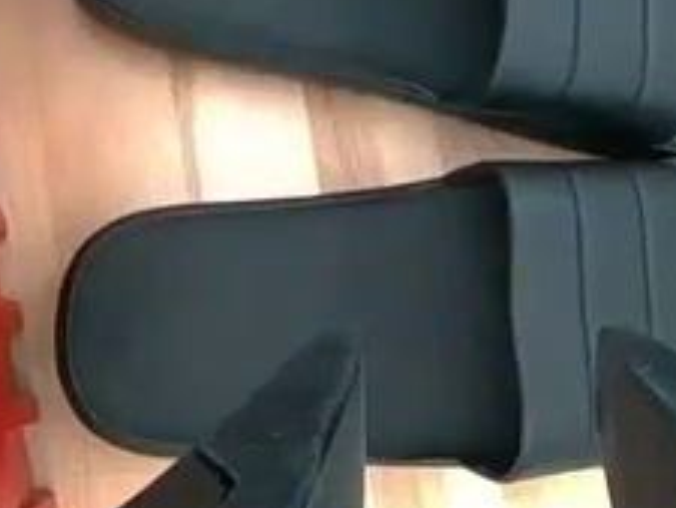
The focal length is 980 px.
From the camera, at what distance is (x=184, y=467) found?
0.074m

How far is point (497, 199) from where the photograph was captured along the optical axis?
0.312 m

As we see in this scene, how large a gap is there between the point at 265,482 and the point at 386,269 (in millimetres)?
256

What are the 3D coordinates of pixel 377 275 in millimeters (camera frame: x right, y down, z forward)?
(13, 7, 325)

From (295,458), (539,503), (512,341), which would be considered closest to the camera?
(295,458)

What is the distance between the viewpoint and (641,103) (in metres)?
0.316

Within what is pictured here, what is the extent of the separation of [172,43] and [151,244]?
7.0 centimetres

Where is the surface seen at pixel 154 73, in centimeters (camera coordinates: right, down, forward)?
(-6.7, -6.6, 35.6)

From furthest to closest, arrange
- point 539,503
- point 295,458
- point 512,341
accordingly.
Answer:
1. point 539,503
2. point 512,341
3. point 295,458

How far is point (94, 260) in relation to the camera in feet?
1.036

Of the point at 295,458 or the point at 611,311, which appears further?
the point at 611,311

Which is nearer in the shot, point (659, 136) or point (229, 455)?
point (229, 455)

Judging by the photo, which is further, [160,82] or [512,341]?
[160,82]

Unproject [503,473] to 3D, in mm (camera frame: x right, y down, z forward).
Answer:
(52, 68, 305)

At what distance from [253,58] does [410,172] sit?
0.243 feet

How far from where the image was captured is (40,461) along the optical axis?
33.3 cm

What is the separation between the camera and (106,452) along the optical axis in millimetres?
333

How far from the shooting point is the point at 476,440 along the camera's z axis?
0.321 metres

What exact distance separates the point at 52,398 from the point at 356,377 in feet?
0.840

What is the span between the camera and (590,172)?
12.11 inches

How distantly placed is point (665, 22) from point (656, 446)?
0.865 feet

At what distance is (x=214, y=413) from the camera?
0.316 m

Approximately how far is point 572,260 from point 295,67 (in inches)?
4.55
